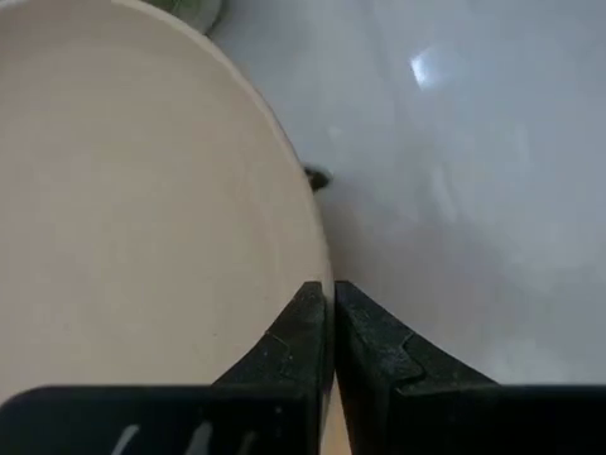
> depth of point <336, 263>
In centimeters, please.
I'd estimate 35.2 centimeters.
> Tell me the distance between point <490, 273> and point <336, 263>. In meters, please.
approx 0.122 meters
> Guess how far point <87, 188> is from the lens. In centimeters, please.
About 14.6 centimeters from the camera.
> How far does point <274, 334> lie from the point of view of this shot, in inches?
I'd estimate 2.9 inches.
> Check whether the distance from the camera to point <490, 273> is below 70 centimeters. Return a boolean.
true
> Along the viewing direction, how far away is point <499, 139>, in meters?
Maybe 0.293 meters.
